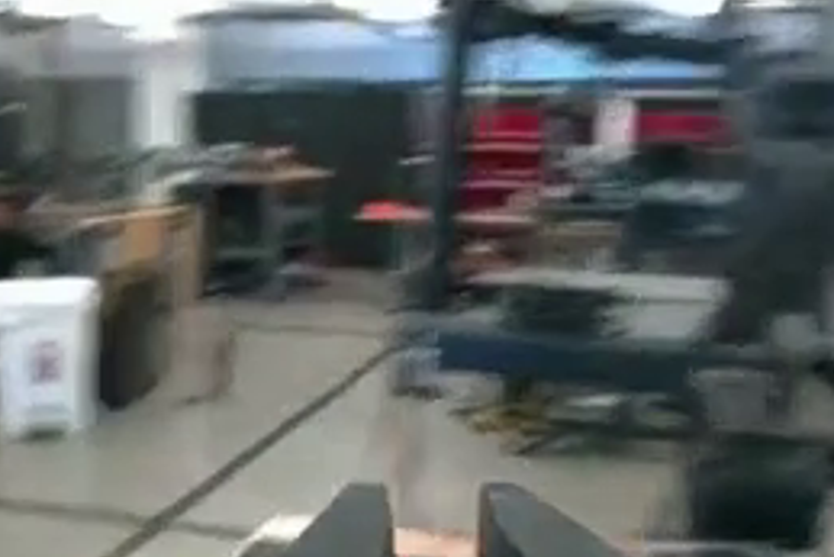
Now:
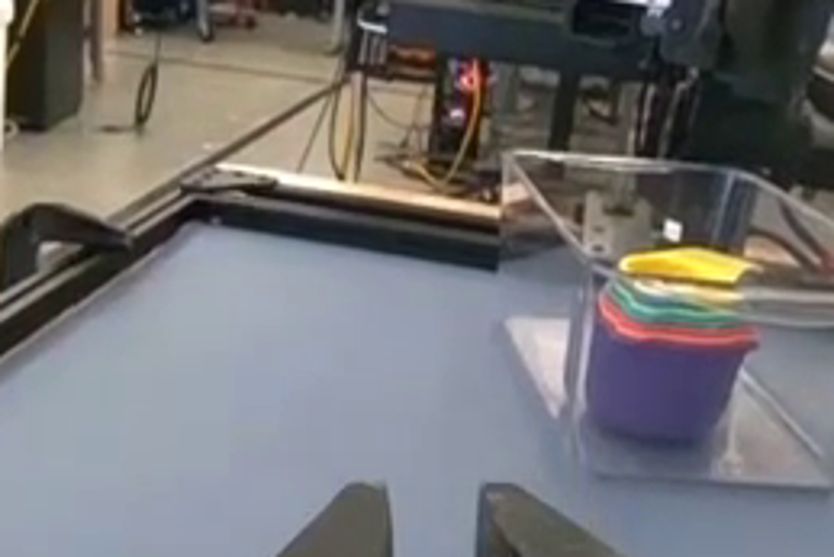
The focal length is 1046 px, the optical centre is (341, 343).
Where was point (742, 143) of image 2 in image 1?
[773, 517]
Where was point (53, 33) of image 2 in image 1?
[134, 313]
